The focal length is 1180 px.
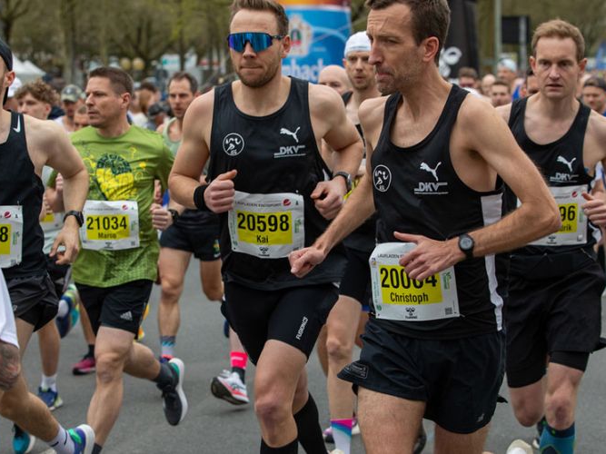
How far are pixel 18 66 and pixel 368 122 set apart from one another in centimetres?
3080

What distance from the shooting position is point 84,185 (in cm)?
592

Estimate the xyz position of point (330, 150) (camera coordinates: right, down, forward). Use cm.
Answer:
(13, -38, 584)

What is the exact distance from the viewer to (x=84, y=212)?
680 centimetres

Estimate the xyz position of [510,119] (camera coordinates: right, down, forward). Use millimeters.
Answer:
(990, -515, 5680)

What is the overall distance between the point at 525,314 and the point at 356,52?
2.11 m

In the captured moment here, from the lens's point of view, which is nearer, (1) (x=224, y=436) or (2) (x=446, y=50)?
(1) (x=224, y=436)

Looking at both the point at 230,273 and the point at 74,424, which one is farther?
the point at 74,424

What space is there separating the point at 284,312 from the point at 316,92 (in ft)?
3.28

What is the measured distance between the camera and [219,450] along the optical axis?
649 cm

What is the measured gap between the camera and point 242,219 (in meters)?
5.15

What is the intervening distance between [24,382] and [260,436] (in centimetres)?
187

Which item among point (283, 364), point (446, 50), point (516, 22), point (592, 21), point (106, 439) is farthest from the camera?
point (592, 21)

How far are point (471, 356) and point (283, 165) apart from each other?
142cm

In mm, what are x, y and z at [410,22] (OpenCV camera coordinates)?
(360, -688, 3984)

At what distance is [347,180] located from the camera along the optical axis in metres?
5.30

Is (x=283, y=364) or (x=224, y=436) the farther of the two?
(x=224, y=436)

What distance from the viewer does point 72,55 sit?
43.5 meters

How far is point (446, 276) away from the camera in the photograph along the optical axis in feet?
13.3

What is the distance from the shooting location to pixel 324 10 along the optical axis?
1559 cm

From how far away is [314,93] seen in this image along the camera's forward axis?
17.3 ft

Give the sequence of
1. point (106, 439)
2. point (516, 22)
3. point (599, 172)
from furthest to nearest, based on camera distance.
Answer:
1. point (516, 22)
2. point (599, 172)
3. point (106, 439)

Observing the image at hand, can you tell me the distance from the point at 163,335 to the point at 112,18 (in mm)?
39246
